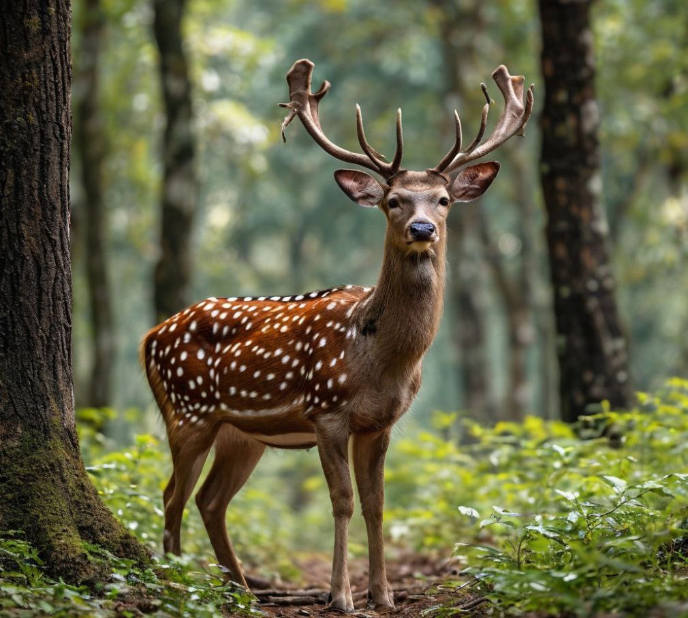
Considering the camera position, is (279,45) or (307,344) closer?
(307,344)

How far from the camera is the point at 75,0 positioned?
40.0 metres

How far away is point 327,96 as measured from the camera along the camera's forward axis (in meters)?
61.0

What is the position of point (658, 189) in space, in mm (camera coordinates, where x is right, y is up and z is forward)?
(8842, 3363, 55250)

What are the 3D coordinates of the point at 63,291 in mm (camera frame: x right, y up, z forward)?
(-1571, 97, 10984)

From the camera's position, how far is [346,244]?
237ft

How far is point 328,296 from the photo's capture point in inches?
551

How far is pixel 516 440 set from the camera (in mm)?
17344

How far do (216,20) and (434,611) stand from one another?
4794cm

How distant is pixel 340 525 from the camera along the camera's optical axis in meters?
12.3

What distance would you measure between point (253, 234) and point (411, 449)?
4807 cm

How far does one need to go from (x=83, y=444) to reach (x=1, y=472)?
9684mm

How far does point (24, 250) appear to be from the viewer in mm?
10695

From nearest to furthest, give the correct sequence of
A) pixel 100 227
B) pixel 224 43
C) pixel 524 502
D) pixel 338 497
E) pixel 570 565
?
pixel 570 565 < pixel 338 497 < pixel 524 502 < pixel 100 227 < pixel 224 43

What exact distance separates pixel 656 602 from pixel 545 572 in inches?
43.6

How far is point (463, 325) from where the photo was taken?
36281 mm

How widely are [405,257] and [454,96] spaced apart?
23968 millimetres

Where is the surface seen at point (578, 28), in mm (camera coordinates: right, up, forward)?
(2330, 2783, 19500)

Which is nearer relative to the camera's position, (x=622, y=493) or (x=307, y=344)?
(x=622, y=493)

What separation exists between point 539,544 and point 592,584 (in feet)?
1.79

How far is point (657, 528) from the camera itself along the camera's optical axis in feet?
33.0

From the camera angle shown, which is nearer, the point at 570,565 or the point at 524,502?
the point at 570,565

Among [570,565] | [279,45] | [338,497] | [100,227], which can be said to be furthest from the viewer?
[279,45]
